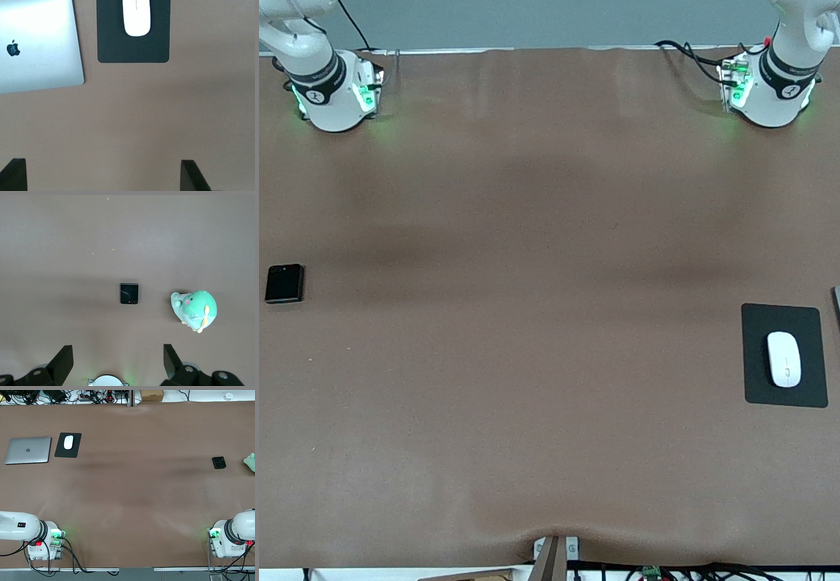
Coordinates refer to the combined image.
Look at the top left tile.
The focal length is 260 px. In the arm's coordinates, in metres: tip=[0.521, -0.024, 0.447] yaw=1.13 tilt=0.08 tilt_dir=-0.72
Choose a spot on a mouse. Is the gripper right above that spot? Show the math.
Mouse: pixel (136, 9)
Spot straight below the gripper: (119, 69)
Offset right in the image ≈ 0.040 m
Offset up in the image ≈ 0.133 m
Image right, in the arm's axes = (cos(yaw), sin(yaw)) = (cos(1.13), sin(1.13)) = (0.427, 0.904)
Image up, in the arm's axes = (-sin(yaw), cos(yaw)) = (-0.904, 0.427)
Move = offset right × image right + offset up × image up = 0.040 × (0.427, 0.904) + 0.133 × (-0.904, 0.427) = (-0.103, 0.093) m
Target = tip + move = (0.521, -0.024) + (-0.103, 0.093) = (0.418, 0.069) m
Distance to move = √((-0.103)² + 0.093²) = 0.139 m
Lined up (within 0.02 m)? 0.139 ≥ 0.02, so no
